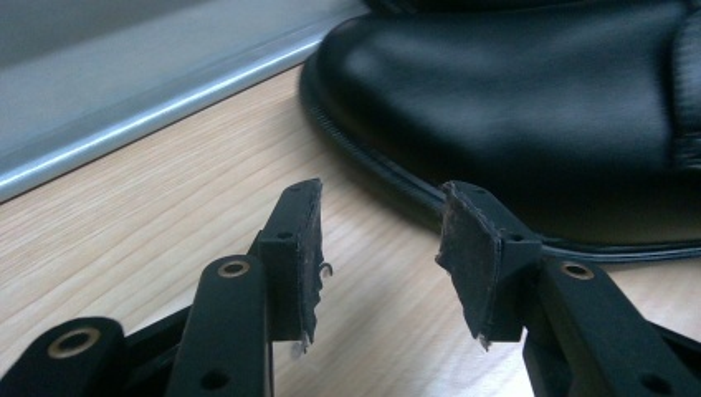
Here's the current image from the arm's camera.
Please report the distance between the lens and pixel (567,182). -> 5.7 inches
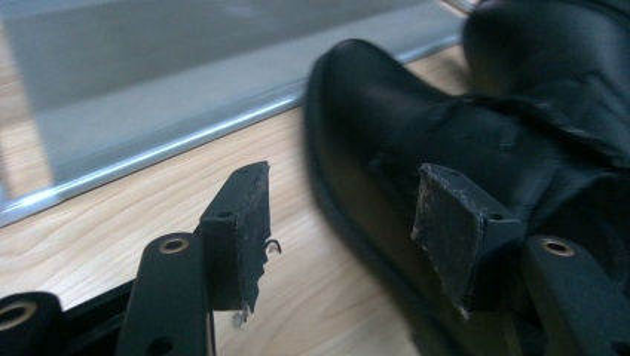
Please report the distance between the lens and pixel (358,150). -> 7.3 inches
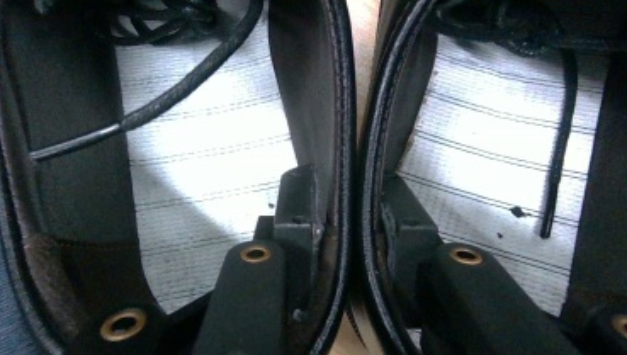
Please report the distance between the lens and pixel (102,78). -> 6.5 inches
